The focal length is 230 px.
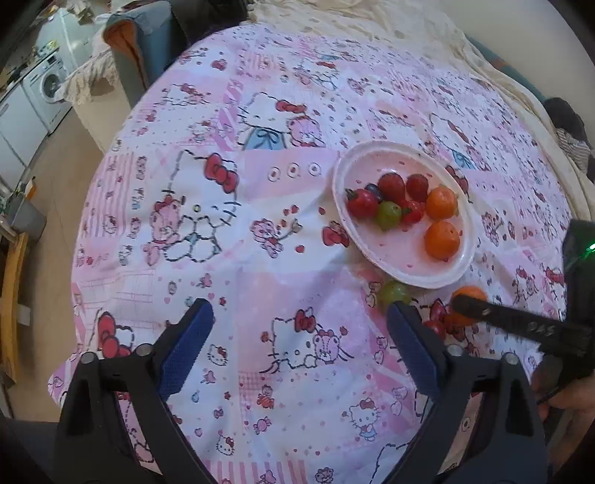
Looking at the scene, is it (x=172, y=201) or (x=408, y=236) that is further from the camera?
(x=408, y=236)

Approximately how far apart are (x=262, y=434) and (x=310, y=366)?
74mm

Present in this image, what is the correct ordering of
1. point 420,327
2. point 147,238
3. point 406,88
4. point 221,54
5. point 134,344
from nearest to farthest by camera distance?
point 420,327
point 134,344
point 147,238
point 221,54
point 406,88

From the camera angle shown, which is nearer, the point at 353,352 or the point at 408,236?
the point at 353,352

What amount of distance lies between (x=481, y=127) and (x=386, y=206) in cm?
43.9

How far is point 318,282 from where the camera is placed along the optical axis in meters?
0.195

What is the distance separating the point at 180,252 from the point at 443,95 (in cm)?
62.7

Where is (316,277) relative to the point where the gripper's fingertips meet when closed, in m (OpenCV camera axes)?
(0.015, -0.002, 0.064)

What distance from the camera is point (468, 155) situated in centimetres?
30.7

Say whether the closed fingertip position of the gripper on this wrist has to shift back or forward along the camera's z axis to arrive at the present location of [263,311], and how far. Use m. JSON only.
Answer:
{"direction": "forward", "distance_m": 0.045}

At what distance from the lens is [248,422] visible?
0.137 meters

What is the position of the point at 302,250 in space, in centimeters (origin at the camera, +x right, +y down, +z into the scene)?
(0.4, 1.1, 20.9)

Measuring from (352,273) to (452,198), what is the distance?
6.43 inches

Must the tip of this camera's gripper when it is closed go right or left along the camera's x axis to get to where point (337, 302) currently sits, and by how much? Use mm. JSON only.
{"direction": "right", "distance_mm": 35}

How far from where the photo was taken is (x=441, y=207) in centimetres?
23.7

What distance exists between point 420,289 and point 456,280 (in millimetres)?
42

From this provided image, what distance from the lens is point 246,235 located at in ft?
0.692

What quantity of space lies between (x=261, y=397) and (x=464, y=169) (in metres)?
0.409

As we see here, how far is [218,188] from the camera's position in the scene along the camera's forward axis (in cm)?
22.7

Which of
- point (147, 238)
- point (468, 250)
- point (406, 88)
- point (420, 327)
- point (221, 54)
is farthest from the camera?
point (406, 88)

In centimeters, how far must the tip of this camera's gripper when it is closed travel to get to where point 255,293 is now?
6.1

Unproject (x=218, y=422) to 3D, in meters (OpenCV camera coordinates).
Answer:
(-0.065, 0.146, 0.131)

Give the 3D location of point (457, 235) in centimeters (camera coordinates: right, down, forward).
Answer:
(17.9, -0.4, 21.4)

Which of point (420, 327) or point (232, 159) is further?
point (232, 159)

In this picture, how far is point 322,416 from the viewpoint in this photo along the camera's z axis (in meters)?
0.141

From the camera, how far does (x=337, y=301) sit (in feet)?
0.655

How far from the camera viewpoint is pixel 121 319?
0.143 meters
